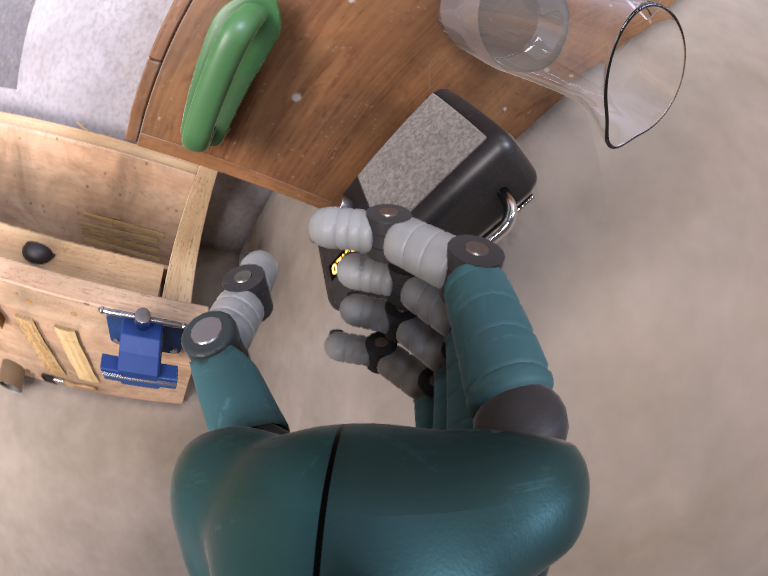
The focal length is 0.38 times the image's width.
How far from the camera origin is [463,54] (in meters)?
0.243

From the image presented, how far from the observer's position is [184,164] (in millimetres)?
759

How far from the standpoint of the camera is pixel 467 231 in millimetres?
262

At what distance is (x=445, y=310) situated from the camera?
0.322ft

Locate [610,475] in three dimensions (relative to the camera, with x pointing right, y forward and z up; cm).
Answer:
(24.0, 19.4, -19.8)

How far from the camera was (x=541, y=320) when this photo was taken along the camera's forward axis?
0.303 meters

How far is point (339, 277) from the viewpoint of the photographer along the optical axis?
0.392 ft

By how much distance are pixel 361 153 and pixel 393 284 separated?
274mm

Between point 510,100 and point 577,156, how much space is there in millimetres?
115

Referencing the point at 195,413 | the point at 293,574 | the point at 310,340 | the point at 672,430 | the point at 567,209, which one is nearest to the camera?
the point at 293,574

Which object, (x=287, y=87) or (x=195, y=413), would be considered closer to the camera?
(x=287, y=87)

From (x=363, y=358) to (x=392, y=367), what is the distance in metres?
0.016

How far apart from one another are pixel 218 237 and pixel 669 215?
159.1cm

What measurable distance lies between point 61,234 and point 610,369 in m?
1.636

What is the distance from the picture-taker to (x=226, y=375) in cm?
7.8

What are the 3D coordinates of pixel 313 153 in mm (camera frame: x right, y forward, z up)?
(-83, 311, 159)

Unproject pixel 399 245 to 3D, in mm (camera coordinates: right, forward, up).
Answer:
(5, 90, 13)

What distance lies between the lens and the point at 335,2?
0.173m

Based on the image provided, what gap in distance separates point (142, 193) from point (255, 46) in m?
0.921

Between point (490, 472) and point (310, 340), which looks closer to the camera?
point (490, 472)

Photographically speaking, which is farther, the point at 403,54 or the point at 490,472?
the point at 403,54

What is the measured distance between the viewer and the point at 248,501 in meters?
0.027

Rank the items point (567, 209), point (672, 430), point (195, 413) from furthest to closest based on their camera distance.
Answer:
1. point (195, 413)
2. point (567, 209)
3. point (672, 430)
